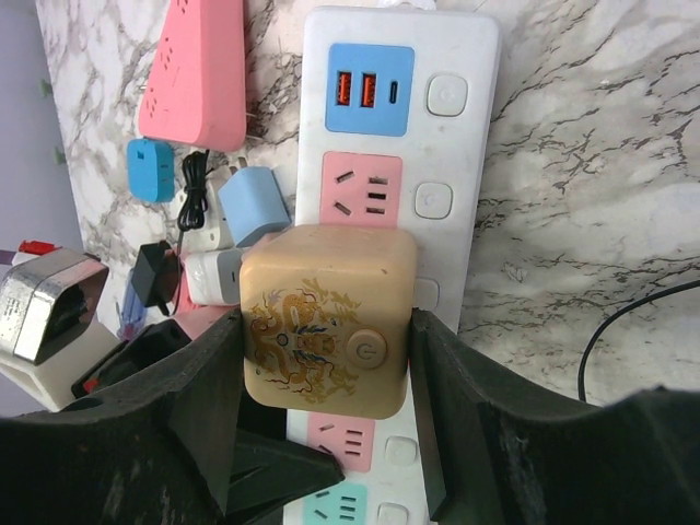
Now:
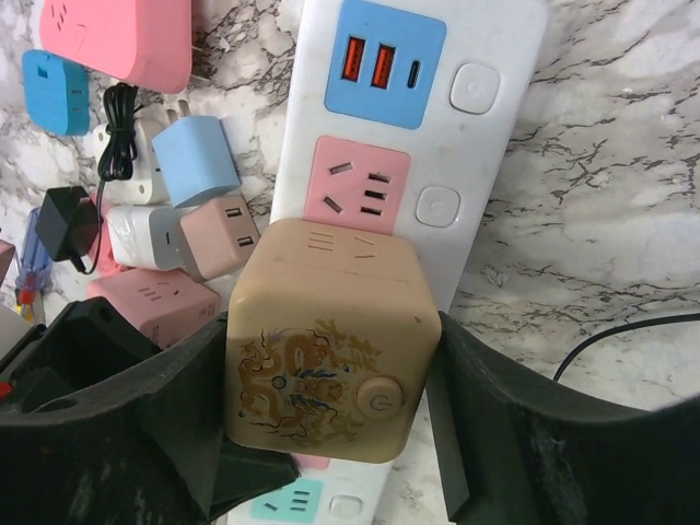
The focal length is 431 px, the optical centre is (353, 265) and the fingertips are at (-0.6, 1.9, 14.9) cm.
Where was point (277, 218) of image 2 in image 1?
[298, 224]
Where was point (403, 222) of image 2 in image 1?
[404, 217]
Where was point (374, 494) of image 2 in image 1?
[419, 503]
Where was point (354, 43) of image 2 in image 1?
[344, 76]
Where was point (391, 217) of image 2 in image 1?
[393, 214]
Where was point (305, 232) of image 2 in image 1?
[314, 229]
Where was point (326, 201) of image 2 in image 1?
[337, 206]
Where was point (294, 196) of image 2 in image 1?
[310, 204]
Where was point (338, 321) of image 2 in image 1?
[319, 279]
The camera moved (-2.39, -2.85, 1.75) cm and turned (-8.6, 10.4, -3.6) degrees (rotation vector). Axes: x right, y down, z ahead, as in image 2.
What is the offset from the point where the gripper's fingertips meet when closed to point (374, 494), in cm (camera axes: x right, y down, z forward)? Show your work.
Match in image 1: (419, 503)
Lens distortion: small
Without the rotation = (419, 503) rotated by (8.6, -10.4, 3.6) degrees = (326, 424)
Parallax in y = 424 - 494 = -70 px
Pixels from centre = 424 - 265 = 159 px
Depth = (focal length · move down - pixels from centre · move ahead) / parallax = (431 · (-2.85) - 159 · 1.75) / (-70) = (-1228.35 - 278.25) / (-70) = -1506.6 / (-70) = 21.5 cm
Right of the camera = (x - centre x) · depth / focal length = (374 - 353) · 21.5 / 431 = 1.0 cm
Down from the camera = (y - centre y) · depth / focal length = (494 - 265) · 21.5 / 431 = 11.4 cm
Offset = (right, down, depth) - fingertips = (1.0, 11.4, 21.5) - (-0.6, 1.9, 14.9) = (1.6, 9.5, 6.6) cm
Between the fingers? no
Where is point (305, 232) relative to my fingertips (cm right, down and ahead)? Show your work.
Match in image 1: (314, 229)
Lens distortion: small
Without the rotation = (314, 229) rotated by (8.6, -10.4, 3.6) degrees = (235, 155)
Parallax in y = 155 - 232 = -77 px
Pixels from centre = 155 - 265 = -110 px
Depth = (focal length · move down - pixels from centre · move ahead) / parallax = (431 · (-2.85) - (-110) · 1.75) / (-77) = (-1228.35 - (-192.5)) / (-77) = -1035.85 / (-77) = 13.5 cm
Right of the camera = (x - centre x) · depth / focal length = (305 - 353) · 13.5 / 431 = -1.5 cm
Down from the camera = (y - centre y) · depth / focal length = (232 - 265) · 13.5 / 431 = -1.0 cm
Offset = (right, down, depth) - fingertips = (-1.5, -1.0, 13.5) - (-0.6, 1.9, 14.9) = (-0.9, -2.9, -1.4) cm
Between the fingers? no
